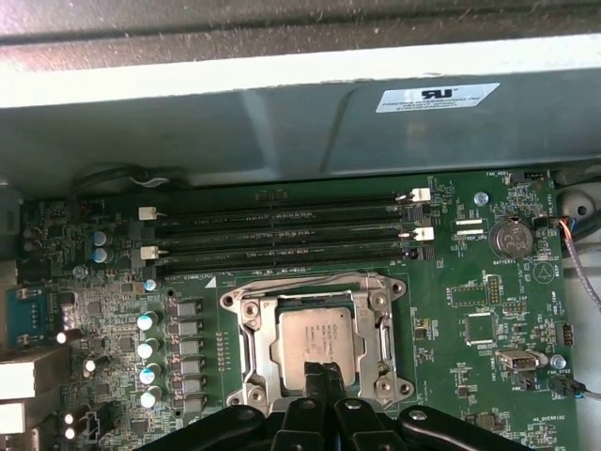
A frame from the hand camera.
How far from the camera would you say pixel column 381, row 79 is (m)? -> Roughly 0.062 m.
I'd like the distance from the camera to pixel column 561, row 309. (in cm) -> Roughly 20.9 cm.
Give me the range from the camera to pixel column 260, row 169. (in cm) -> It's roughly 19.1 cm from the lens.
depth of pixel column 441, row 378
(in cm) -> About 20.6 cm from the camera.
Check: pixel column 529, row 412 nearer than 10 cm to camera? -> no
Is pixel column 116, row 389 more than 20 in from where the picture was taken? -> no
